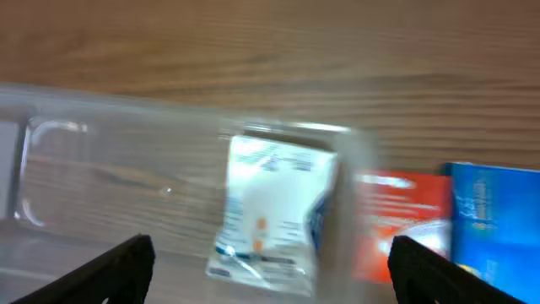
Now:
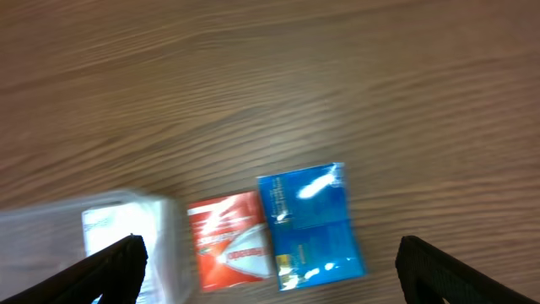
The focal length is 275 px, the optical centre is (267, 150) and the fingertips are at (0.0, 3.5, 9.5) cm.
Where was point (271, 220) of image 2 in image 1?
[460, 220]
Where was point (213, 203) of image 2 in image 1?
[388, 176]
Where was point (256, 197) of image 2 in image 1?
[447, 185]
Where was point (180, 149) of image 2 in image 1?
[346, 96]
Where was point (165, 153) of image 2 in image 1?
[326, 95]
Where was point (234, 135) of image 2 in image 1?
[423, 101]
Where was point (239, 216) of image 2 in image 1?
[418, 202]
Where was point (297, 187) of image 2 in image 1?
[509, 190]
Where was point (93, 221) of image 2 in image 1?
[247, 153]
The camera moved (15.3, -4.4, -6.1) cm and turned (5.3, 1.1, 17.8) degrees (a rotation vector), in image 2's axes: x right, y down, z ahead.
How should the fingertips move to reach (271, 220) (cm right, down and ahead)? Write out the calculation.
In image 1: (460, 220)
Lens distortion: small
Without the rotation = (460, 220) rotated by (-5.3, -1.1, -17.8) degrees = (472, 184)
Disparity in x = 472 - 271 = 201 px
Pixels from centre = 472 - 267 = 205 px
Depth = (focal length * move right - pixels from centre * move ahead) / disparity = (275 * 15.3 - 205 * (-6.1)) / 201 = (4207.5 - (-1250.5)) / 201 = 5458 / 201 = 27.2 cm
Right of the camera = (x - centre x) * depth / focal length = (271 - 267) * 27.2 / 275 = 0.4 cm
Down from the camera = (y - centre y) * depth / focal length = (220 - 150) * 27.2 / 275 = 6.9 cm
From the fingertips = (right, down, depth) - fingertips = (0.4, 6.9, 27.2) - (0.0, 3.5, 9.5) = (0.4, 3.4, 17.7) cm
Is that point where the fingertips would close? no
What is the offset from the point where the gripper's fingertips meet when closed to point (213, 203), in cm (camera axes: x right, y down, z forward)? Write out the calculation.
In image 1: (388, 176)
Lens distortion: small
Without the rotation = (388, 176) rotated by (-5.3, -1.1, -17.8) degrees = (389, 164)
Disparity in x = 389 - 213 = 176 px
Pixels from centre = 389 - 267 = 122 px
Depth = (focal length * move right - pixels from centre * move ahead) / disparity = (275 * 15.3 - 122 * (-6.1)) / 176 = (4207.5 - (-744.2)) / 176 = 4951.7 / 176 = 28.1 cm
Right of the camera = (x - centre x) * depth / focal length = (213 - 267) * 28.1 / 275 = -5.5 cm
Down from the camera = (y - centre y) * depth / focal length = (203 - 150) * 28.1 / 275 = 5.4 cm
From the fingertips = (right, down, depth) - fingertips = (-5.5, 5.4, 28.1) - (0.0, 3.5, 9.5) = (-5.5, 1.9, 18.6) cm
Is that point where the fingertips would close? no
